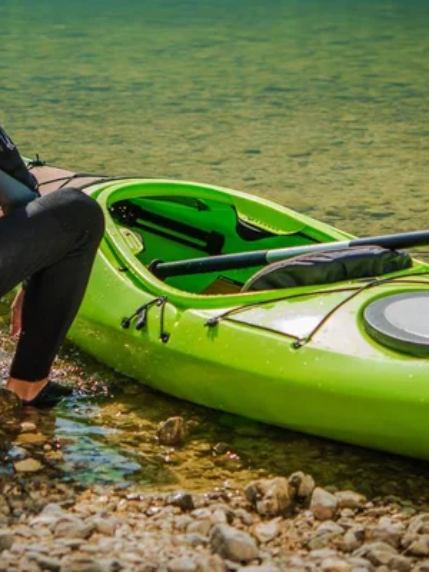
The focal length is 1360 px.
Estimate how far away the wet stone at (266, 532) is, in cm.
300.0
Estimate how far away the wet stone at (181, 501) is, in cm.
312.3
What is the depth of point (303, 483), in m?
3.19
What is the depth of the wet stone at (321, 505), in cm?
311.1
